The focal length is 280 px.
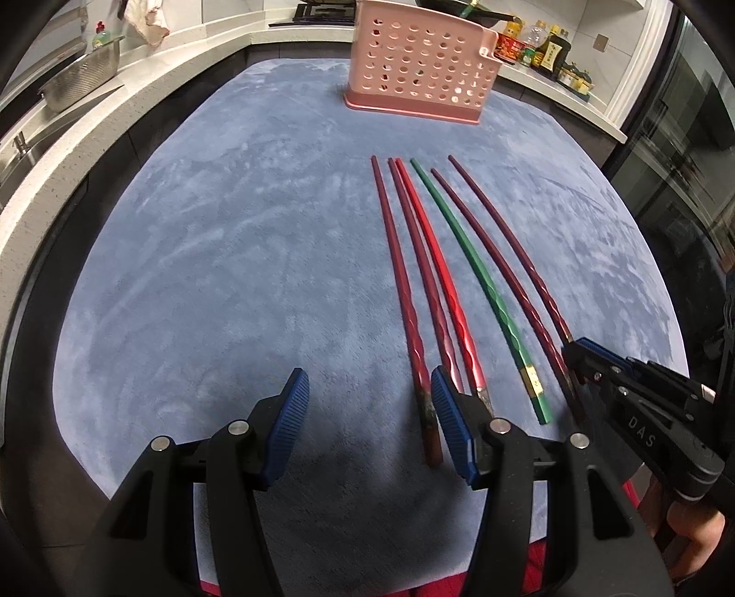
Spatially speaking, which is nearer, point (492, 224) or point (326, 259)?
point (326, 259)

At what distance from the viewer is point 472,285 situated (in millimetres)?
180

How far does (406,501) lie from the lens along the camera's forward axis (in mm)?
114

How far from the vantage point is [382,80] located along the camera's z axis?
0.830 ft

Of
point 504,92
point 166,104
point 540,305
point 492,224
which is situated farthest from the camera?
point 504,92

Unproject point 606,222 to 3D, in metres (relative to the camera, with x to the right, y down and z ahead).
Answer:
(0.316, -0.101, 0.266)

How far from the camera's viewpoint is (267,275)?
163 mm

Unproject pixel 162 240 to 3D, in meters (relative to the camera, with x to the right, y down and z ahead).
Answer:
(-0.152, -0.042, 0.165)

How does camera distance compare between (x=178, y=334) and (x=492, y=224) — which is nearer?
(x=178, y=334)

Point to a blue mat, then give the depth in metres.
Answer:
(206, 275), 0.157 metres

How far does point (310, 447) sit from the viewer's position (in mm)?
122

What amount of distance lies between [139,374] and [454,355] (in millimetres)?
187

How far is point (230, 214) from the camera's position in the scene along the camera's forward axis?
0.183 meters

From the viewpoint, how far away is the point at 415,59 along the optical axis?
22.8cm

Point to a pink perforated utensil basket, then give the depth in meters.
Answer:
(418, 64), 0.234 meters

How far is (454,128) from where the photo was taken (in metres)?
0.297

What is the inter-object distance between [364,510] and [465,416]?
0.078 meters

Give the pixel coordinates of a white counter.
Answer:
[69, 137]

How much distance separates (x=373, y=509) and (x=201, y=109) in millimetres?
455

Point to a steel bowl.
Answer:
(82, 78)

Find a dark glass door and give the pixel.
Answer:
(680, 137)

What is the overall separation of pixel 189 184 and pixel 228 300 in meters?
0.131
